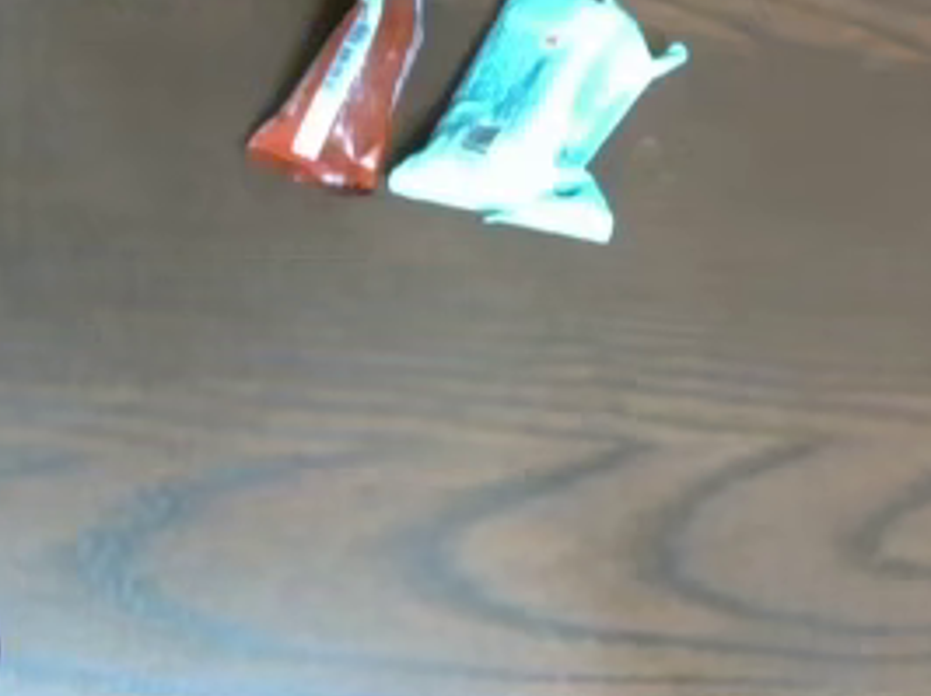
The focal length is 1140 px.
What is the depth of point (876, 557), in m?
0.486
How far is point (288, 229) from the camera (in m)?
0.436
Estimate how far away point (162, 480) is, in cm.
40.2
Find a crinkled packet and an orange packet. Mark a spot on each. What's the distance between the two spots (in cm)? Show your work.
Crinkled packet: pixel (561, 75), depth ≈ 44.6 cm
Orange packet: pixel (327, 134), depth ≈ 43.1 cm
Difference in the image plane ≈ 9.2 cm
Depth difference = 44.6 - 43.1 = 1.5 cm
Straight-line distance = sqrt(difference in the image plane^2 + depth difference^2) = sqrt(9.2^2 + 1.5^2) = 9.3 cm
